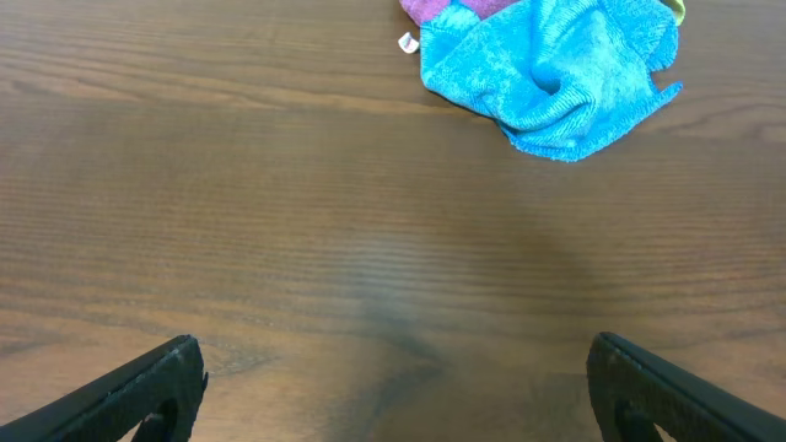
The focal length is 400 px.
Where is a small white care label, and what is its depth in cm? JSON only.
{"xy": [408, 43], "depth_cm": 34.8}
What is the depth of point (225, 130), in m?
0.280
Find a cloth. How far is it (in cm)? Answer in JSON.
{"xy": [547, 65], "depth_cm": 27.2}
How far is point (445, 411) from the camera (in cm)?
18.3
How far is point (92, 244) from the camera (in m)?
0.224
